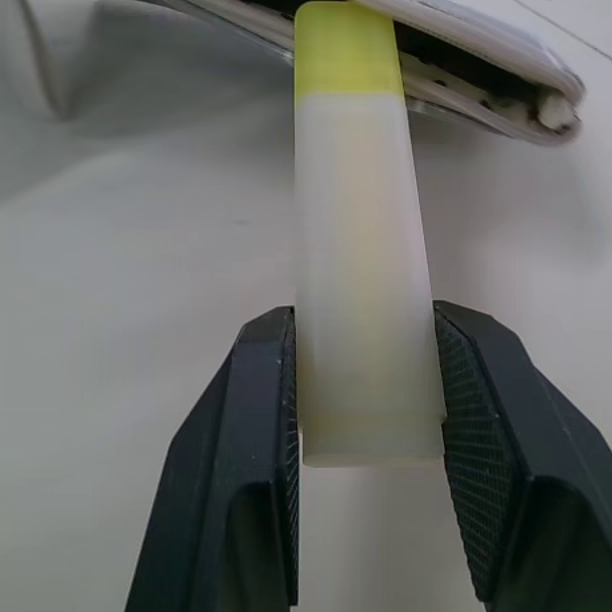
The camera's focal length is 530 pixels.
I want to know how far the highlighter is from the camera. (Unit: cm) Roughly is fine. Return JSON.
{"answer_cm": 9}
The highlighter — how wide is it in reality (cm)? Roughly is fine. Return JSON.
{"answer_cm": 2}
